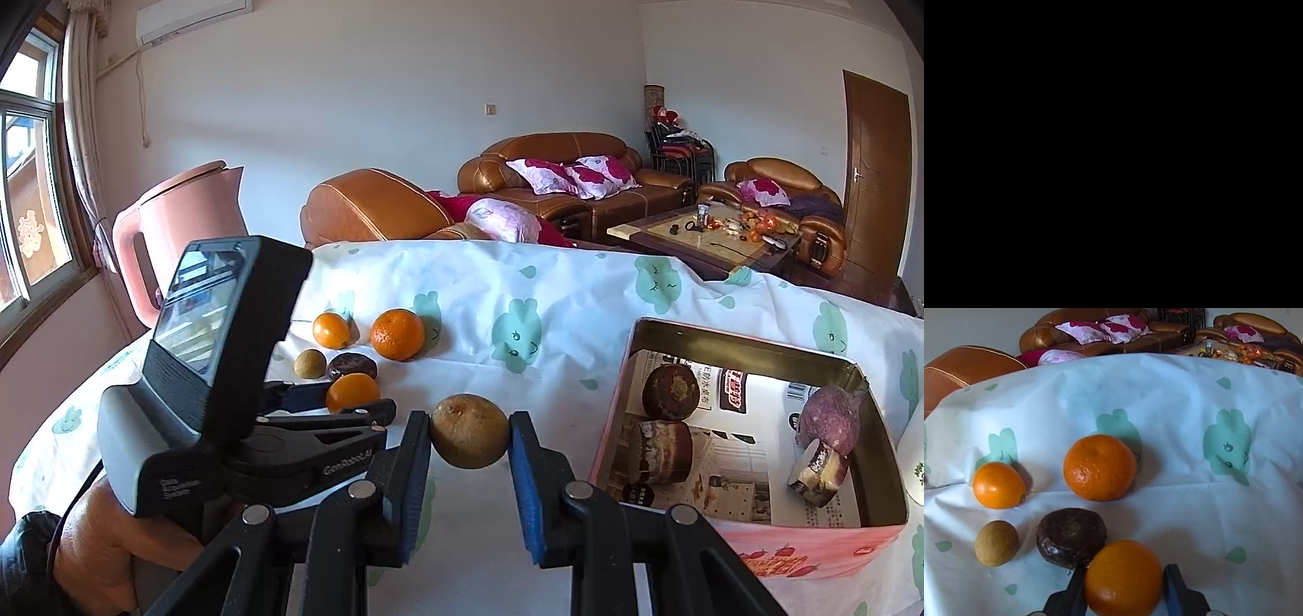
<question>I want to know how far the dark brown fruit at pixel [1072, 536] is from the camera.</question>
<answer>Around 12 cm.</answer>
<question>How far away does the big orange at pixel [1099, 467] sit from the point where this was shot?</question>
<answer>Approximately 15 cm.</answer>
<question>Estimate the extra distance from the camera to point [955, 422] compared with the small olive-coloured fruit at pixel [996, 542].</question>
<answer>My estimate is 7 cm.</answer>
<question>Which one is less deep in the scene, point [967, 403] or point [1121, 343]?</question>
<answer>Point [967, 403] is nearer.</answer>
